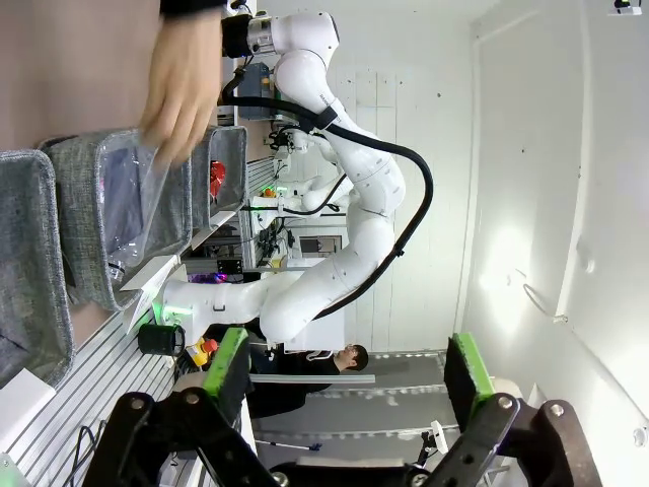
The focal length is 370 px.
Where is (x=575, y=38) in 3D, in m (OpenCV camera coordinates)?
(1.708, -1.433, 1.779)

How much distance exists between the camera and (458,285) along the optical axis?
4.134m

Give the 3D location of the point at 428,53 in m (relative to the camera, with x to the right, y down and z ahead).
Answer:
(1.076, -2.021, 3.333)

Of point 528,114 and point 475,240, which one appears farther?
point 475,240

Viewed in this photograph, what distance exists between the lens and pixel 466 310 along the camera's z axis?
4.019 meters

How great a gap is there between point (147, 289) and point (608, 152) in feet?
7.838

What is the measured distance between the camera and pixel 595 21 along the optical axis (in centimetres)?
152.1

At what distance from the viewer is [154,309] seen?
35.68 inches

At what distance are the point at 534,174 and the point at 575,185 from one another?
1.787 feet

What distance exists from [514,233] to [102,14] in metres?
3.261

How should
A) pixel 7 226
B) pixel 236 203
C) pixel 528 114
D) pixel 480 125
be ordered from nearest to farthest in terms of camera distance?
1. pixel 7 226
2. pixel 236 203
3. pixel 528 114
4. pixel 480 125

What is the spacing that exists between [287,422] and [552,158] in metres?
3.074

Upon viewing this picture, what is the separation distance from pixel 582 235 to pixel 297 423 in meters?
2.734

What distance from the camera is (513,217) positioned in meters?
2.958

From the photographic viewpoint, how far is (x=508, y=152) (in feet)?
9.818

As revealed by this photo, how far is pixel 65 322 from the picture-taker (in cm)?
30.2

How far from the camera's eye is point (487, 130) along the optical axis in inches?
133.04

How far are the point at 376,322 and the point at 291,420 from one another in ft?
5.510

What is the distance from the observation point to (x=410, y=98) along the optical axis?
3.498 meters

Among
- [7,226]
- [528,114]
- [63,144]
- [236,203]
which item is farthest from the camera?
[528,114]

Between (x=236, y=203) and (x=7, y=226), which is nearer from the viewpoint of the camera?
(x=7, y=226)

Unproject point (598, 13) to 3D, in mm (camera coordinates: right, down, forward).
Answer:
(1713, -1467, 1467)

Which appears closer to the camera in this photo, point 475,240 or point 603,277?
point 603,277
